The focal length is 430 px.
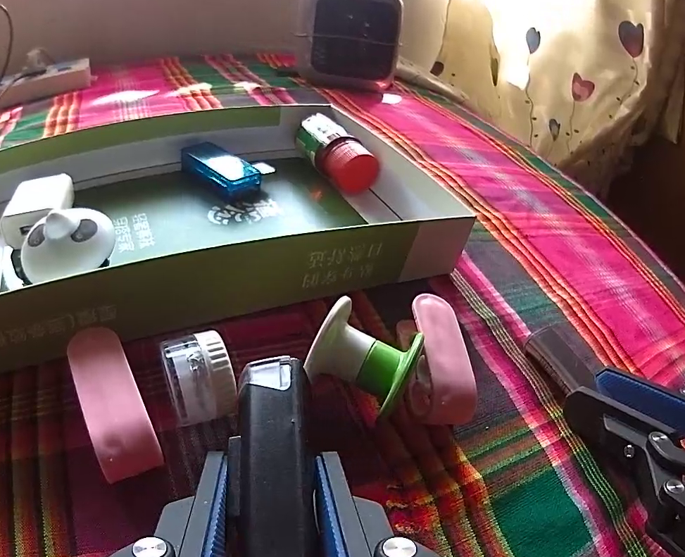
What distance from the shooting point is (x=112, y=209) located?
20.8 cm

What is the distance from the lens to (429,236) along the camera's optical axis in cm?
19.0

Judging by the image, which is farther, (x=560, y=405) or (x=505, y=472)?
(x=560, y=405)

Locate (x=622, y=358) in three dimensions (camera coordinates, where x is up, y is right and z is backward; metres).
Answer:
(-0.036, 0.161, -0.206)

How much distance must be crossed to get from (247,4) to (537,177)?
474mm

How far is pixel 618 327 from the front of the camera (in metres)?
0.227

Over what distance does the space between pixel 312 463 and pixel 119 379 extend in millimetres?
60

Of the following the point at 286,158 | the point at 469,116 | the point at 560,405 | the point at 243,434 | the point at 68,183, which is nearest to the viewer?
the point at 243,434

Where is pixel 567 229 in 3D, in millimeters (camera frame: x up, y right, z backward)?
(44, 179, -310)

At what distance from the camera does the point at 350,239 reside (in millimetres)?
167

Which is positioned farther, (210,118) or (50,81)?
(50,81)

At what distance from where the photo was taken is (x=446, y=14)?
614 mm

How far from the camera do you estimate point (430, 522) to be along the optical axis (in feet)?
0.386

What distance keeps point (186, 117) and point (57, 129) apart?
15.3 cm

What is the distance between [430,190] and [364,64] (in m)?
0.315

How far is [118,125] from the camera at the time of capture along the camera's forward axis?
0.222 meters

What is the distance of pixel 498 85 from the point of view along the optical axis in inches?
25.02

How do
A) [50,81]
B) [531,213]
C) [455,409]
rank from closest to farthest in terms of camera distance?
[455,409]
[531,213]
[50,81]

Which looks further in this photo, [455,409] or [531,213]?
[531,213]

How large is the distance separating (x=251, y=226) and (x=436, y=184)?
0.318 feet

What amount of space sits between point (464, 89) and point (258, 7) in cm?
35.8

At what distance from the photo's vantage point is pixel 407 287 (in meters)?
0.205

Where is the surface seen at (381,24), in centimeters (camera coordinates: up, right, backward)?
(29.2, 5.6, -43.8)
